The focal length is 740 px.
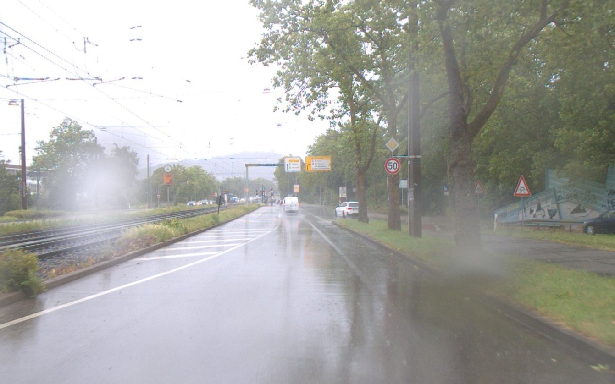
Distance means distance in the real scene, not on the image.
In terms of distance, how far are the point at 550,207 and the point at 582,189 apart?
270cm

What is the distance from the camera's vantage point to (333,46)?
103ft

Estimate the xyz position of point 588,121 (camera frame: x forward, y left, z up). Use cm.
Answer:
(4360, -1661, 397)

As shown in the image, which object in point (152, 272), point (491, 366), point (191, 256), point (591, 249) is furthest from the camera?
point (591, 249)

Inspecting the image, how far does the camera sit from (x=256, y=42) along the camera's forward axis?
31.0 metres

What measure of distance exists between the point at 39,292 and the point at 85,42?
714 inches

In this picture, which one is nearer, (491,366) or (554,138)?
(491,366)

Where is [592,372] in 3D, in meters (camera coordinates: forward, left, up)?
(6.79, -2.63, -1.59)

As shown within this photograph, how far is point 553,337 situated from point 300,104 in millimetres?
34731

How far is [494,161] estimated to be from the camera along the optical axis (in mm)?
50877

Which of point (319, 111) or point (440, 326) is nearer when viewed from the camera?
point (440, 326)

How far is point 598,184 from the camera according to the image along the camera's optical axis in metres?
44.9

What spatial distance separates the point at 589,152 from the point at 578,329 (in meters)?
37.3

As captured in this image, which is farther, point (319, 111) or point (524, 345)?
point (319, 111)

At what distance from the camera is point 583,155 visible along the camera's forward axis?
43214 millimetres

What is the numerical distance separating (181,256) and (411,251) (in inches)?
241

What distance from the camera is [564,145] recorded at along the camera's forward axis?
44334 mm

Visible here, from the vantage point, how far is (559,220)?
45704 mm

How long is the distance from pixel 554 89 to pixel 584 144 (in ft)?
19.7

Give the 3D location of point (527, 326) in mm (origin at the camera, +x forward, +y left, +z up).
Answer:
(9609, -2863, -1676)

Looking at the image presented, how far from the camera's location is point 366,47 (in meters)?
32.3

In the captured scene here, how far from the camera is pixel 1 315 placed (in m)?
9.53

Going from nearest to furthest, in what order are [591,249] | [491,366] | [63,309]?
[491,366]
[63,309]
[591,249]
